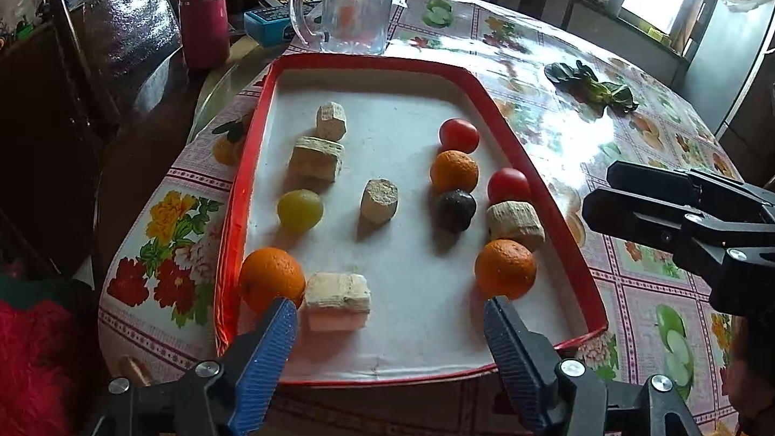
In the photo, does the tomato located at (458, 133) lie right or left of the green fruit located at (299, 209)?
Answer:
right
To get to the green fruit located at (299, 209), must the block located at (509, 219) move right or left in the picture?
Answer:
left
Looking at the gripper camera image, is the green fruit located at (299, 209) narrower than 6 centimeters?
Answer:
yep
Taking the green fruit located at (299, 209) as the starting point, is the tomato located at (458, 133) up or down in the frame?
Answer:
up
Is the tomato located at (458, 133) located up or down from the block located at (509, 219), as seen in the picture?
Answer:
up
